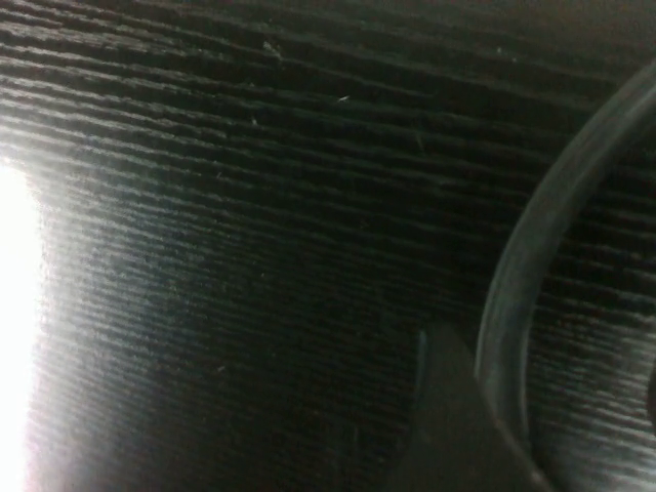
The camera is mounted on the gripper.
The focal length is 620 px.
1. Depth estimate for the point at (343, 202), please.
That's 0.152 m.
